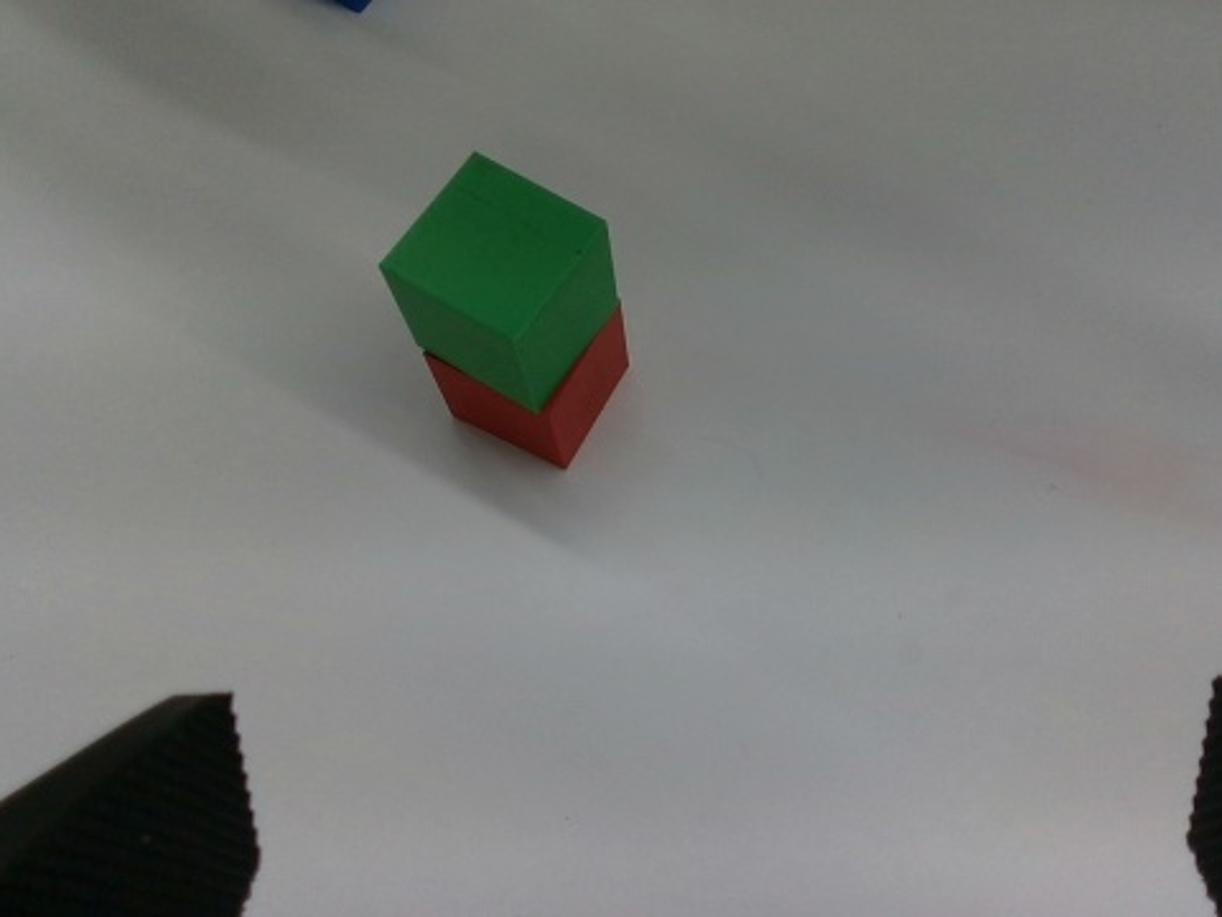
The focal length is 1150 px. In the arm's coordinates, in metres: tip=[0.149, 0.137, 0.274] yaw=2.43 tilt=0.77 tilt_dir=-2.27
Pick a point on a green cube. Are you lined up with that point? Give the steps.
Green cube: pixel (497, 268)
Where the gripper would land if lowered straight down: (717, 899)
Error right in the picture ≈ -0.066 m
Error up in the picture ≈ 0.167 m
Picture right, in the arm's axes = (cos(yaw), sin(yaw)) = (cos(2.43), sin(2.43)) = (-0.757, 0.653)
Picture up, in the arm's axes = (-sin(yaw), cos(yaw)) = (-0.653, -0.757)
Move = error right × picture right + error up × picture up = -0.066 × (-0.757, 0.653) + 0.167 × (-0.653, -0.757) = (-0.059, -0.170) m
Target = tip + move = (0.149, 0.137) + (-0.059, -0.170) = (0.090, -0.033) m
Length of the move = √((-0.059)² + (-0.170)²) = 0.180 m
Lined up (within 0.02 m)? 0.180 ≥ 0.02, so no
